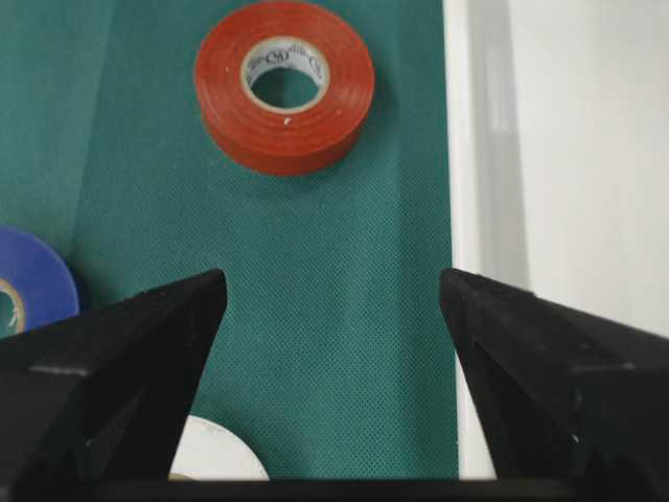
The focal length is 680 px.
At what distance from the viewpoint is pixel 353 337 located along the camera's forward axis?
0.265 metres

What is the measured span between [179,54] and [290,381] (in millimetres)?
152

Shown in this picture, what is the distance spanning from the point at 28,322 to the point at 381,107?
0.548ft

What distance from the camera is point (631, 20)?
32.0 centimetres

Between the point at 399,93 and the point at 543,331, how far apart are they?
0.216 meters

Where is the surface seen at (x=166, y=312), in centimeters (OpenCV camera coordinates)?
(-2.8, 0.9, 11.7)

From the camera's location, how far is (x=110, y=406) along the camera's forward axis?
0.096m

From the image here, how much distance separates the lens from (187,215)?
0.277 m

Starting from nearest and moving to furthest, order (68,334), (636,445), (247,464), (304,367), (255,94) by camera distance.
(636,445), (68,334), (247,464), (304,367), (255,94)

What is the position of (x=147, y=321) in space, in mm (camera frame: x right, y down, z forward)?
(-29, 10, 110)

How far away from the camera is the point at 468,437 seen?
0.698ft

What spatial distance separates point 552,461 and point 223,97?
0.204 metres

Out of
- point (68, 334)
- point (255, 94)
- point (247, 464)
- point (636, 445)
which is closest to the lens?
point (636, 445)

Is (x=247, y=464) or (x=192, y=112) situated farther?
(x=192, y=112)

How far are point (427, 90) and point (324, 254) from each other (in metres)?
0.090

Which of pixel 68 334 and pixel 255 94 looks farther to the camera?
pixel 255 94

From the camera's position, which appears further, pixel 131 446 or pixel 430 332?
pixel 430 332

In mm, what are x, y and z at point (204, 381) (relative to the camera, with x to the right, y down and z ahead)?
(-47, 45, 256)

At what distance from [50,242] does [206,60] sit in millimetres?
96

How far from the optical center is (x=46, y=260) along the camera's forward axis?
0.814ft

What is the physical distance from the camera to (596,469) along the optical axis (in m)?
0.081

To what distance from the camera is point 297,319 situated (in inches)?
10.46

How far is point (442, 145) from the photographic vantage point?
0.293 metres
